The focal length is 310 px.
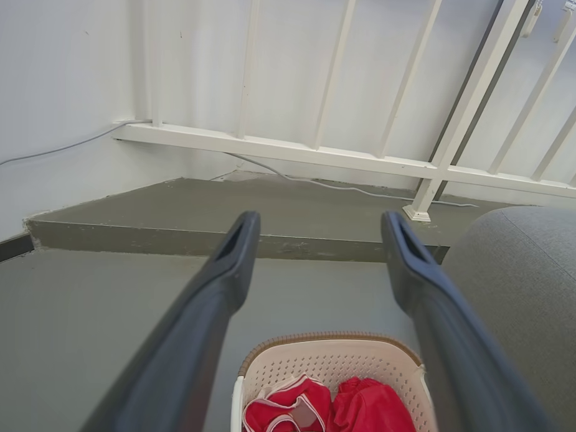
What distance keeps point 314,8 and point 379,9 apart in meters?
0.186

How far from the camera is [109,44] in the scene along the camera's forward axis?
1.943ft

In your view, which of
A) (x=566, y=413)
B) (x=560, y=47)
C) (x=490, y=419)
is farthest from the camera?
(x=560, y=47)

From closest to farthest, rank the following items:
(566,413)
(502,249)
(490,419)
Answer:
(490,419) < (566,413) < (502,249)

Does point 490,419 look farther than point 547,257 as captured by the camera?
No

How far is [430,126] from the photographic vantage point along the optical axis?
103.8cm

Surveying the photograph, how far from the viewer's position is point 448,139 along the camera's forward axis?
2.728 ft

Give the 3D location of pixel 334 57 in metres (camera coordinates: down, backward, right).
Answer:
(-0.363, -0.671, 0.106)

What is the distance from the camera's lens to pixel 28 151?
0.582 metres

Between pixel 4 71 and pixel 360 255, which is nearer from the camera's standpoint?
pixel 4 71

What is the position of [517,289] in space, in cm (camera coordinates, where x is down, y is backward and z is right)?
(12.4, -48.1, 38.4)

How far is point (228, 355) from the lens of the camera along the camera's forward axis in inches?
22.34

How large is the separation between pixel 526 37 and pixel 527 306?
2.647 ft

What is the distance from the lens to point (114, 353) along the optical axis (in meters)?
0.542

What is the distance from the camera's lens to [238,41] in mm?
819

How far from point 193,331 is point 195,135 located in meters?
0.720

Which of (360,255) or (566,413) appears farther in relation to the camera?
(360,255)

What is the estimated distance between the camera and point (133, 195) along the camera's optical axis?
0.797m

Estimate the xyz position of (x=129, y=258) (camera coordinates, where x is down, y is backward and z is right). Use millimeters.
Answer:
(96, -720, -365)

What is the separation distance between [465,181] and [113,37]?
3.215 feet

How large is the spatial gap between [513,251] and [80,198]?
2.973 feet

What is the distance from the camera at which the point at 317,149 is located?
79.2cm

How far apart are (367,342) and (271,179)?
630mm
